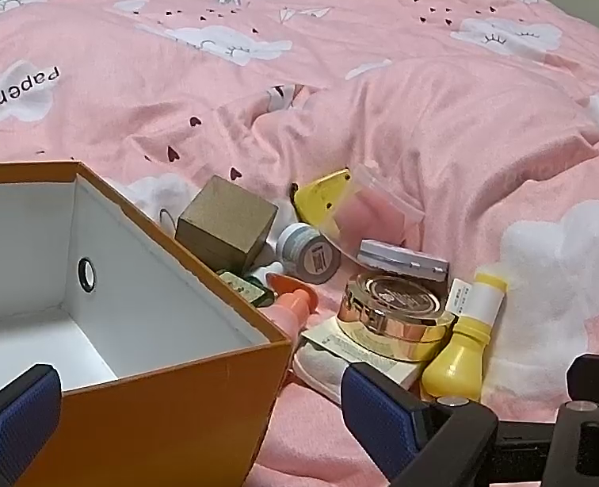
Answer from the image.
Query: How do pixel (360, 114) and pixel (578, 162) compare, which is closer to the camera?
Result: pixel (578, 162)
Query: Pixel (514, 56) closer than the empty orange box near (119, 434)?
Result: nope
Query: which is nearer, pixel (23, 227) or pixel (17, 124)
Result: pixel (23, 227)
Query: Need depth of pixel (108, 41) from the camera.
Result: ~68.8 cm
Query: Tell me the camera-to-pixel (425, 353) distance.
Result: ~35.7 cm
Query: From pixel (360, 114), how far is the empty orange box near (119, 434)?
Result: ~38.9 cm
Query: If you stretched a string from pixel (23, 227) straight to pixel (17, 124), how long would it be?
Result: ~31.9 cm
